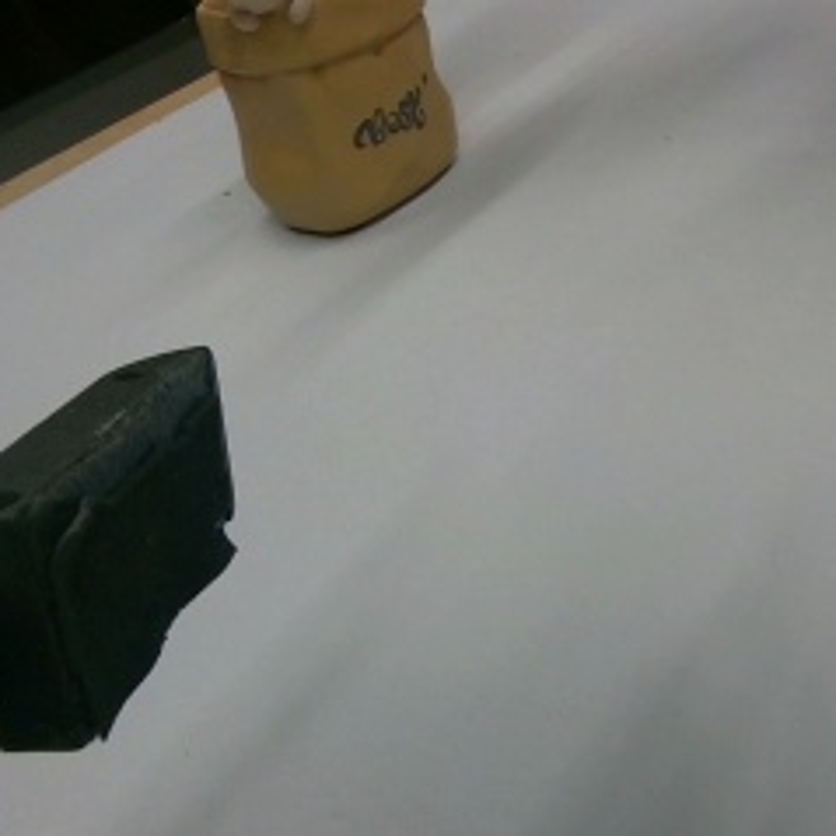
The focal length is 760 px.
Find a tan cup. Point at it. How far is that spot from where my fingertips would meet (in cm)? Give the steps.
Where the fingertips would meet: at (565, 470), depth ≈ 11.4 cm
Tan cup: at (344, 106), depth ≈ 25.6 cm
Ahead = object depth - fingertip depth = 25.6 - 11.4 = 14.2 cm
Right of the fingertips ≈ -6.2 cm
Down from the fingertips ≈ -11.4 cm
Total distance = √(ahead² + right² + down²) = √(14.2² + (-6.2)² + (-11.4)²) = 19.2 cm
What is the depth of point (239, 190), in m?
0.34
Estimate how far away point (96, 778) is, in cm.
15.0
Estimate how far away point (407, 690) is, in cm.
15.1
